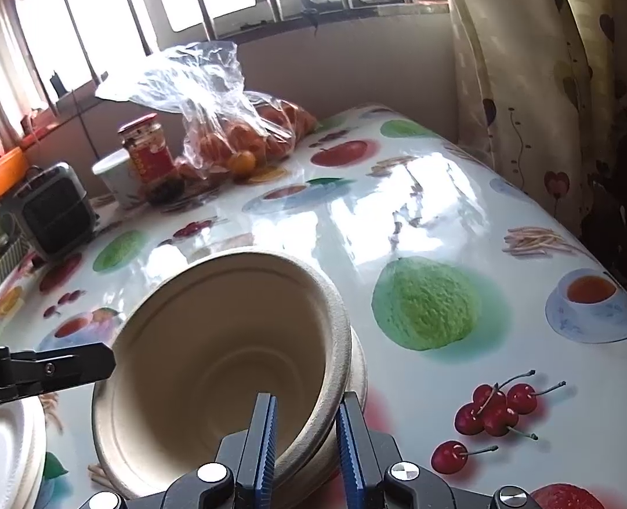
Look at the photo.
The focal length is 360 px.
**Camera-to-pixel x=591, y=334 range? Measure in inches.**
6.7

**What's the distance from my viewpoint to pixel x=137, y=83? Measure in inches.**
19.4

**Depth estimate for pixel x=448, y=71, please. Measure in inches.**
26.5

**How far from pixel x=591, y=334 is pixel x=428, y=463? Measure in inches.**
5.3

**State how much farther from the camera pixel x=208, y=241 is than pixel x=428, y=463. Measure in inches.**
8.9

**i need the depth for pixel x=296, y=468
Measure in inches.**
3.9

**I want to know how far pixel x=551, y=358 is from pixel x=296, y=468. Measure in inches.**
6.3

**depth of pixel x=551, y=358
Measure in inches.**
6.6

